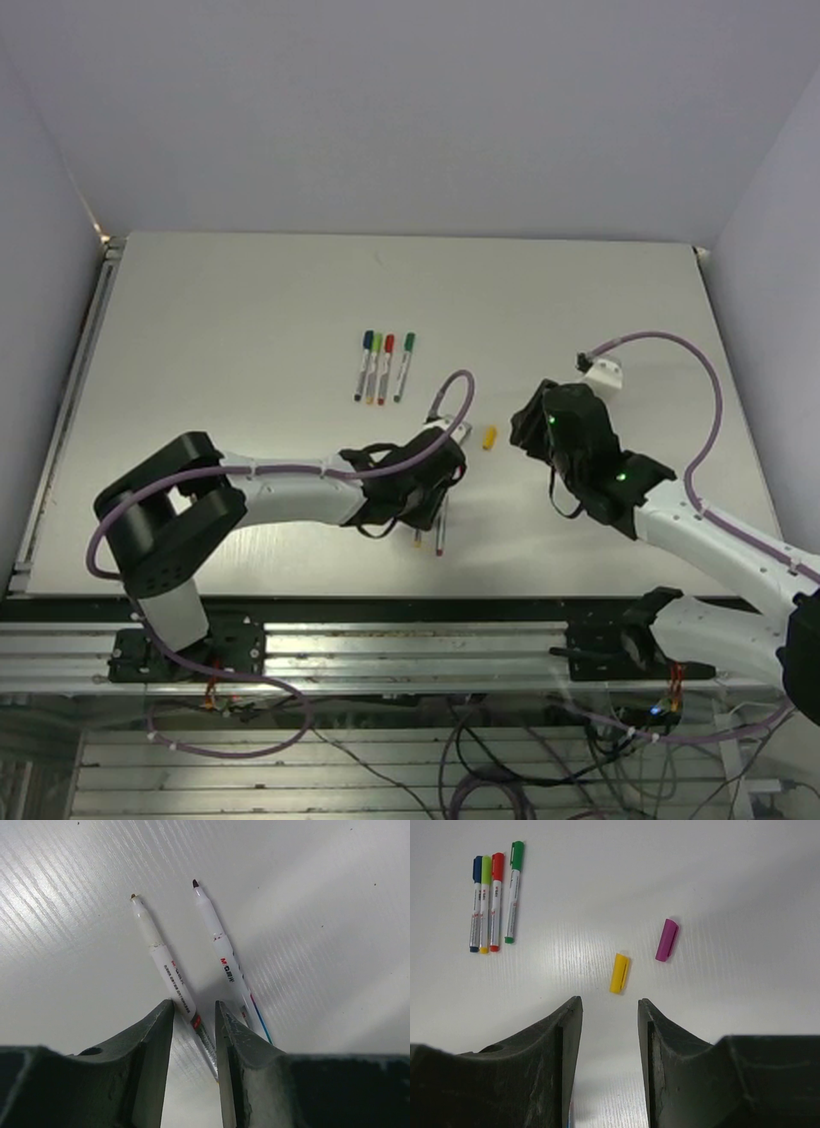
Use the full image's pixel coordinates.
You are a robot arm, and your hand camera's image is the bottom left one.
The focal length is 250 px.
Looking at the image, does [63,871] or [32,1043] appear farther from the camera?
[32,1043]

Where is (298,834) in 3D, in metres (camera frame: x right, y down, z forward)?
(0.050, -0.075, 0.132)

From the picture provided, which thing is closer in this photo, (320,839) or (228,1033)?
(228,1033)

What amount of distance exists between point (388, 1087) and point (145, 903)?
128 millimetres

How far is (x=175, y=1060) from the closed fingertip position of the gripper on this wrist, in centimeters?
4.2

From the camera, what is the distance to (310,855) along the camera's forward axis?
0.14 m

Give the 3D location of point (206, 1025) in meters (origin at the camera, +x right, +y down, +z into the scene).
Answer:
(0.001, 0.031, 0.155)

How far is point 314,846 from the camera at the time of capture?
0.442 ft

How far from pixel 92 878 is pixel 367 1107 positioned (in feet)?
0.47

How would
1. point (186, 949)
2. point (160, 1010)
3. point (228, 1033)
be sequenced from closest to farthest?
1. point (228, 1033)
2. point (160, 1010)
3. point (186, 949)

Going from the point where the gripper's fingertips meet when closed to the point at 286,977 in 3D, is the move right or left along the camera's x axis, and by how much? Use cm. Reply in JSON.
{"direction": "right", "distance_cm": 4.9}

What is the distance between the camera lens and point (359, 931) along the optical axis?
149 mm

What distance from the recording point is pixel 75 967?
14.0cm

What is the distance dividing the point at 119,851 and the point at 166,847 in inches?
0.97

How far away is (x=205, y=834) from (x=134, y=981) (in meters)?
0.09

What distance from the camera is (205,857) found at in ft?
0.43

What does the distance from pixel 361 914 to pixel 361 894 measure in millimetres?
11

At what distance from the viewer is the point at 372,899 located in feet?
0.47

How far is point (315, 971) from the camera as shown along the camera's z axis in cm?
15.3

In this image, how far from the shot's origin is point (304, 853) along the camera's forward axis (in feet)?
0.44

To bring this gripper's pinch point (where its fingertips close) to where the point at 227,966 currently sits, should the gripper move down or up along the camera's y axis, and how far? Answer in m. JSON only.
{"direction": "up", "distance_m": 0.024}

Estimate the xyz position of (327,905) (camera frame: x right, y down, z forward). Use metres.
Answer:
(0.071, -0.041, 0.144)

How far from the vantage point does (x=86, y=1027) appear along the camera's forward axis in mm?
150

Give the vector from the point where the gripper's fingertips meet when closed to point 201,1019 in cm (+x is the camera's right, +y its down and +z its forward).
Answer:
(-0.3, 0.8, 0.4)

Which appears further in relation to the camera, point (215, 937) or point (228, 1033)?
point (215, 937)

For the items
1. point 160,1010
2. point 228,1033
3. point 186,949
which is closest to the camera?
point 228,1033

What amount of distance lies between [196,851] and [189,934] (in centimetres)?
4.3
